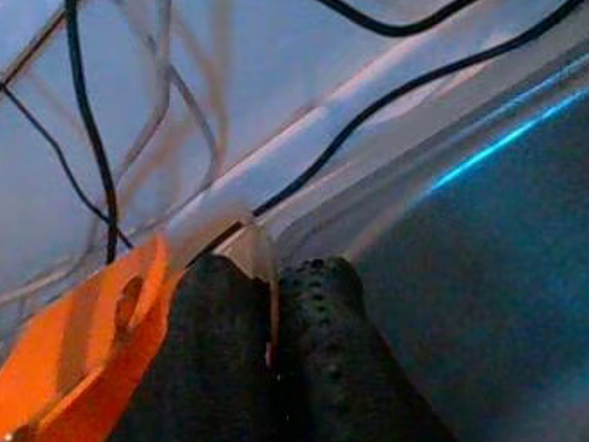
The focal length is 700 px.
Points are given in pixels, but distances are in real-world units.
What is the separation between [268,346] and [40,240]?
531 mm

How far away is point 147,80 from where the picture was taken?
0.462 meters

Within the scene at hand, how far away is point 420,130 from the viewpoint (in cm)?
42.3

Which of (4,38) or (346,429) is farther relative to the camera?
(4,38)

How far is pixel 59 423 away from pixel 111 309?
0.131m

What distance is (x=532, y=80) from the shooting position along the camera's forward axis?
366 millimetres

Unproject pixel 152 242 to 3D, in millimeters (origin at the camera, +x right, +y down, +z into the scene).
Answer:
(-86, 13, 409)

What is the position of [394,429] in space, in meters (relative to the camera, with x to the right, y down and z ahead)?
(0.009, 0.019, 0.064)

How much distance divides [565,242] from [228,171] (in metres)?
0.238

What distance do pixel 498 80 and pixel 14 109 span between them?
1.100ft

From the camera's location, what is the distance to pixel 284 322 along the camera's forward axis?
0.276 ft

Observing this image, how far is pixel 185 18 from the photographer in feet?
1.426

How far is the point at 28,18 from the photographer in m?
0.444

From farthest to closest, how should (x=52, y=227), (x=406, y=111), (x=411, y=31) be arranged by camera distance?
1. (x=52, y=227)
2. (x=406, y=111)
3. (x=411, y=31)

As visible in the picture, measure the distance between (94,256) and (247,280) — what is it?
489mm

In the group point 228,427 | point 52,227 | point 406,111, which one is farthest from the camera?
point 52,227

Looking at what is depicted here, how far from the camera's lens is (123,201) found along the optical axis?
522 millimetres

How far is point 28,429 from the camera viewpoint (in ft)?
1.029

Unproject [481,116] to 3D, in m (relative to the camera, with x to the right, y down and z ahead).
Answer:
(0.097, -0.055, 0.379)

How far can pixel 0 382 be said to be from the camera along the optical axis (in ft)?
1.499

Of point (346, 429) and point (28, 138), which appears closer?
point (346, 429)

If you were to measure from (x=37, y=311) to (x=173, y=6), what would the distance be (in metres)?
0.329

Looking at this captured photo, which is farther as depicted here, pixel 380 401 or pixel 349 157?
pixel 349 157
